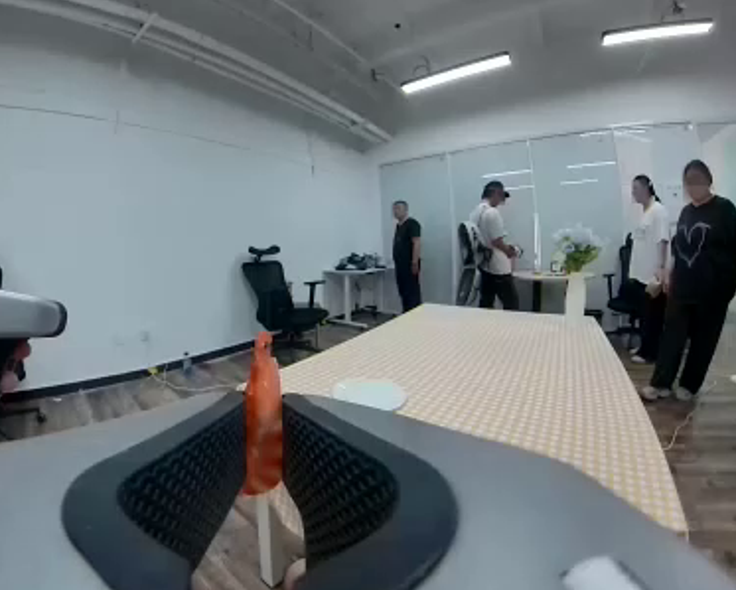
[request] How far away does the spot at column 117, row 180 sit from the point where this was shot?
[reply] It's about 156.6 centimetres away.
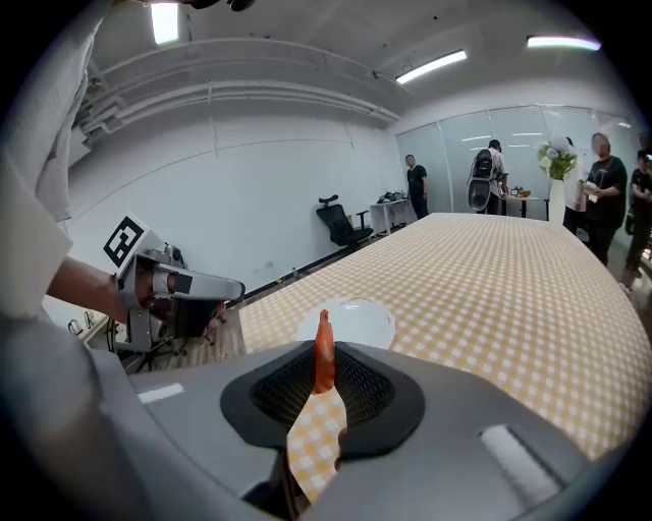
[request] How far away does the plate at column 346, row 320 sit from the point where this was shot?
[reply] It's about 24.8 centimetres away.
